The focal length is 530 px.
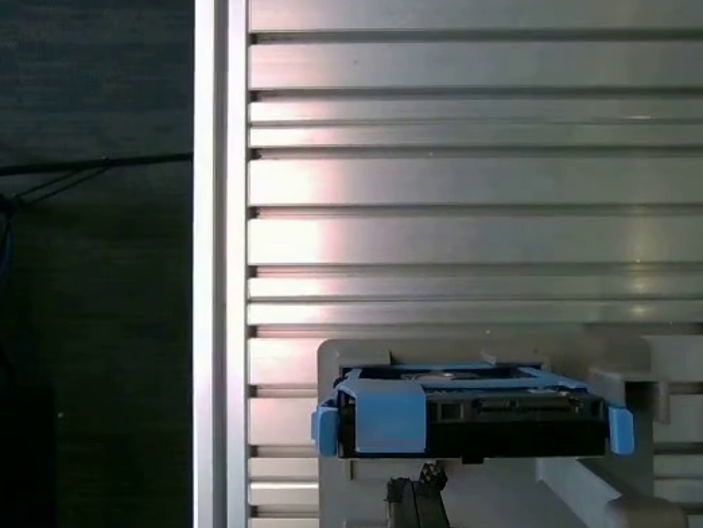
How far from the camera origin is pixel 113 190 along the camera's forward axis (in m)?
1.251

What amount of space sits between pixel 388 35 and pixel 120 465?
1152 millimetres

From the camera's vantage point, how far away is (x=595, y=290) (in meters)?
0.346

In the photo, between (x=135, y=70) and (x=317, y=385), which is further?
(x=135, y=70)

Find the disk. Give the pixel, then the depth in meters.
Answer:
(469, 407), 0.195 meters

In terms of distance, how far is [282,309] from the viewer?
1.180 ft

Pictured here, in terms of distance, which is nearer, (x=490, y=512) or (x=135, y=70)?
(x=490, y=512)

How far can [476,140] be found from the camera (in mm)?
360

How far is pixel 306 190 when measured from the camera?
0.365 m

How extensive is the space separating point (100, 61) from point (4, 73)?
0.752ft

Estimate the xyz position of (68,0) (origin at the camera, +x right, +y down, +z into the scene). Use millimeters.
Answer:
(-660, -613, 1305)

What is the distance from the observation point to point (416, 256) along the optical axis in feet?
1.169

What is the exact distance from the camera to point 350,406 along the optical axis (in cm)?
19.9

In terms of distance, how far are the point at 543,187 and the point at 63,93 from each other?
1.274m

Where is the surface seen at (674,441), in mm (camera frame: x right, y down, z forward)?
(215, 118, 334)

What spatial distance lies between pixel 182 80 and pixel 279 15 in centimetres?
98.1

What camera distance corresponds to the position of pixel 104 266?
4.058 ft

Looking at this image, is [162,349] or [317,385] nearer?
[317,385]
